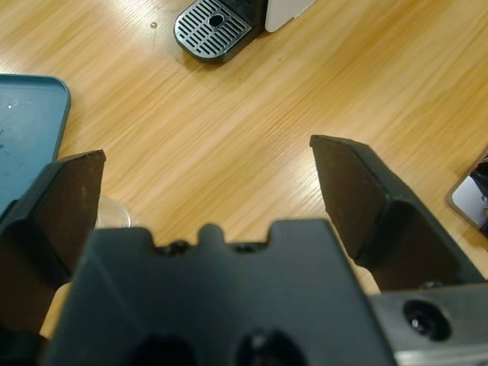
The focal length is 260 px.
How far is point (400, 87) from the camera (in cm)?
31.2
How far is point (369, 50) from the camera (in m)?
0.33
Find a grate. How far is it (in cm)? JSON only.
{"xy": [209, 28], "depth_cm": 32.9}
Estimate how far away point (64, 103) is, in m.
0.35
